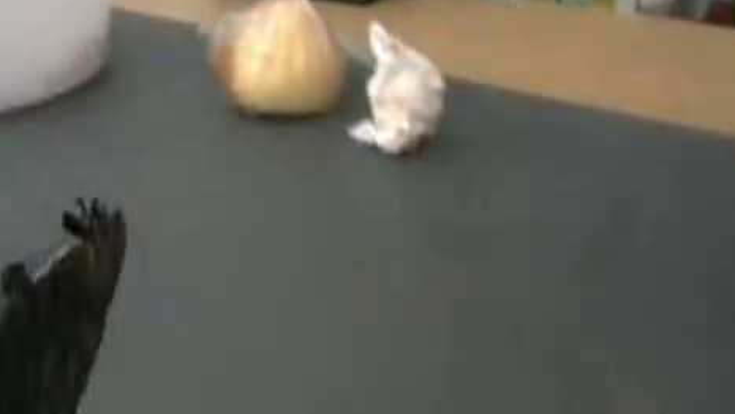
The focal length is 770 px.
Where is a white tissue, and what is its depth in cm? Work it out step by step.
Location: (407, 87)
Endpoints: (366, 85), (442, 100)
Apparent size = √((442 - 366)² + (100 - 85)²) = 77 px
Real size ≈ 5.0 cm
Depth = focal length · real size / apparent size = 770 · 5.0 / 77 = 50.0 cm
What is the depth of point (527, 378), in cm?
32.1
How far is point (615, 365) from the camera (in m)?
0.323
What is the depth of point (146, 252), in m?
0.409
